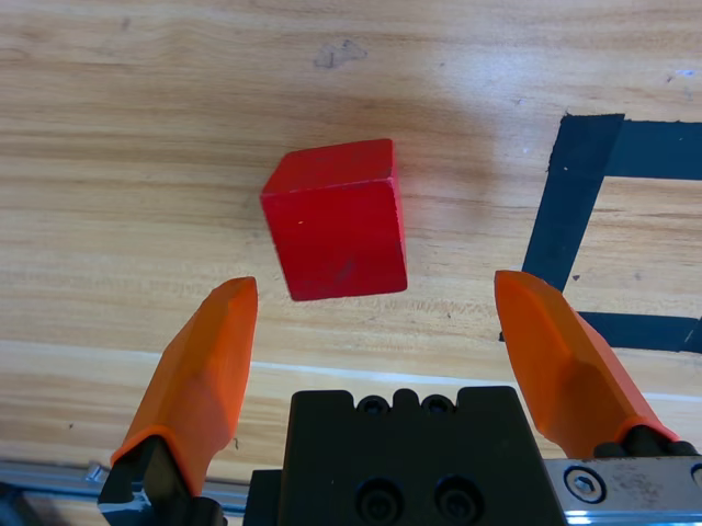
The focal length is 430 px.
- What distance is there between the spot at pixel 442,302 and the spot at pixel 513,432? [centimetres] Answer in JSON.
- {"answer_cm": 12.2}
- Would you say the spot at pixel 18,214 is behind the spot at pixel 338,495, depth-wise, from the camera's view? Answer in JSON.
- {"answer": true}
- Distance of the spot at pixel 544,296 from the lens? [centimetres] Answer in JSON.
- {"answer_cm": 11.7}
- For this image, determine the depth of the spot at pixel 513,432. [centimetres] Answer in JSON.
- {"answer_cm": 7.1}
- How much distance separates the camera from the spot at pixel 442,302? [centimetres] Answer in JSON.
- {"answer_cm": 19.2}
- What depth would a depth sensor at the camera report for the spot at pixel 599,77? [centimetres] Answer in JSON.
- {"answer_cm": 13.8}
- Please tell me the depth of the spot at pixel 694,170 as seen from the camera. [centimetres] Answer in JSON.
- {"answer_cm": 15.1}
